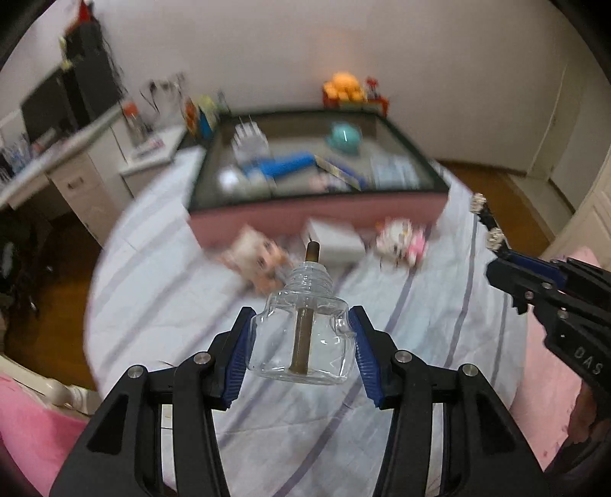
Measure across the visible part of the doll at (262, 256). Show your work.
Real span ≈ 4.0 cm
Edge pixels: (245, 278), (274, 242)
Span in pixels = √((274 − 245)² + (278 − 242)²) = 46 px
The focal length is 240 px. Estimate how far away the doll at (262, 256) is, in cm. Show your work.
Depth = focal length × real span / span in pixels = 240 × 4.0 / 46 = 20.9 cm
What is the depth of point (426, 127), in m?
1.357
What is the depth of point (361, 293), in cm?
20.5
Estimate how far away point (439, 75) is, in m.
1.015
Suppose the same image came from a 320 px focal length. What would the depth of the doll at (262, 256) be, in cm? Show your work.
Depth = focal length × real span / span in pixels = 320 × 4.0 / 46 = 27.8 cm
